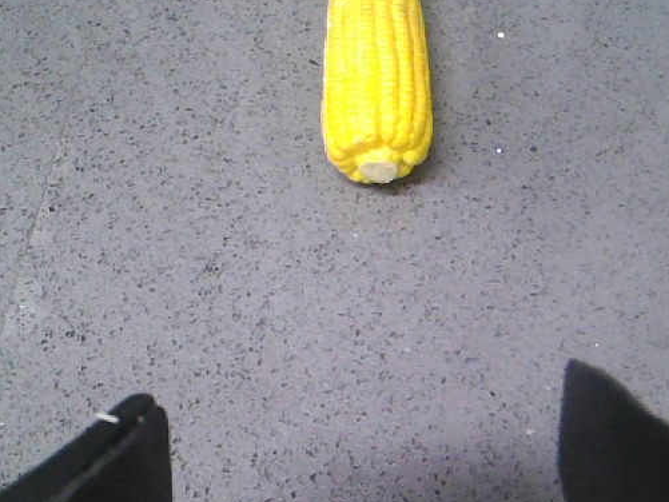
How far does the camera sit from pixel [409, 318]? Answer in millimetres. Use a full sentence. In camera coordinates, pixel [409, 318] has a depth of 287 millimetres.
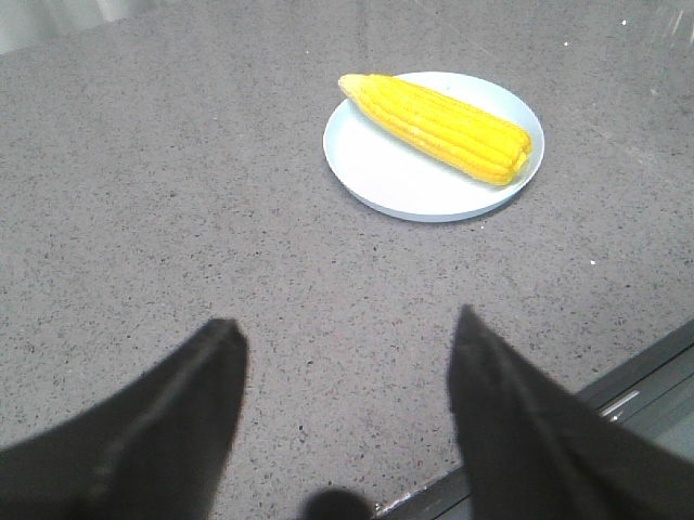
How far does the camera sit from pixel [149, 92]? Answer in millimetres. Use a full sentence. In camera coordinates, pixel [149, 92] has a depth of 551 millimetres.
